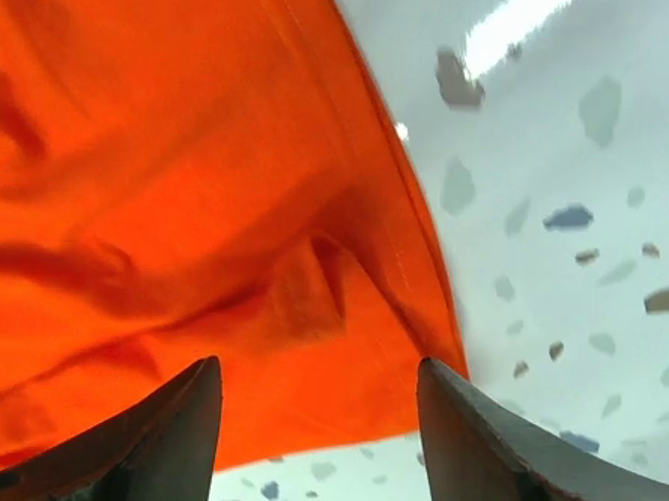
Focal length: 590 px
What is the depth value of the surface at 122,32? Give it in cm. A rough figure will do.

Around 18 centimetres.

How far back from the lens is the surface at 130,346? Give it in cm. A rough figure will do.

It's roughly 23 centimetres from the lens.

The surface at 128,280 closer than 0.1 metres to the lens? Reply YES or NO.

NO

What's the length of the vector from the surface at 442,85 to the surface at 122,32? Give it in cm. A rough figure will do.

Around 10 centimetres, point to point.

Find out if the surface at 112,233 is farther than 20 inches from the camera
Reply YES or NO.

NO

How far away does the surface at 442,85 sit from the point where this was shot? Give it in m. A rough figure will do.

It's roughly 0.19 metres from the lens.

